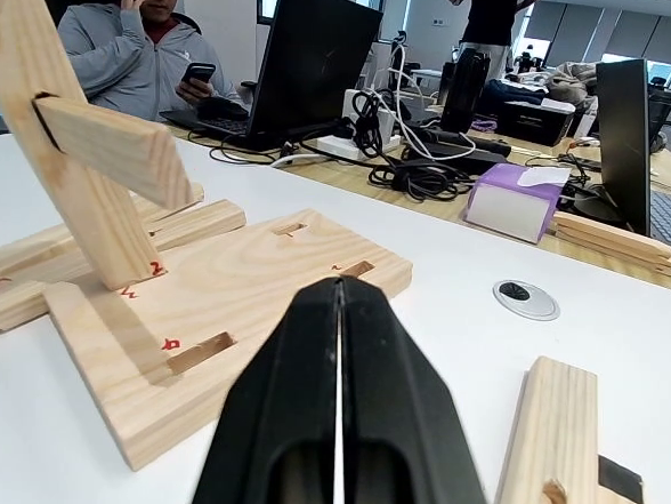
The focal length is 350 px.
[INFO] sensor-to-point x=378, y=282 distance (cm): 27.0
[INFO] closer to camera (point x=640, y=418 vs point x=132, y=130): point x=132, y=130
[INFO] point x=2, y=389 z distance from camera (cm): 18.5
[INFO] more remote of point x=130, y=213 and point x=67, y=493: point x=130, y=213
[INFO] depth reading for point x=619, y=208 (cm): 60.6
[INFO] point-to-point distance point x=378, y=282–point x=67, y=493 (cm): 21.0
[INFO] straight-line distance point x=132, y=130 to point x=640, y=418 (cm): 32.0
